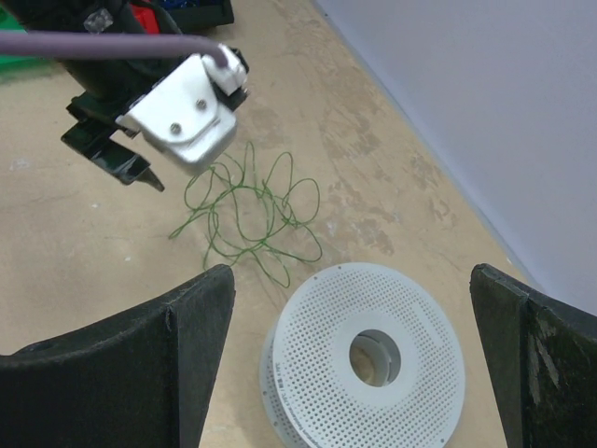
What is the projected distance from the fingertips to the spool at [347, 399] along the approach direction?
The spool at [347, 399] is 0.025m ahead.
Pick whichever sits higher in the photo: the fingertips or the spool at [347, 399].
The fingertips are higher in the photo.
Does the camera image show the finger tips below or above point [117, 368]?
In the camera image, the finger tips are above point [117, 368].
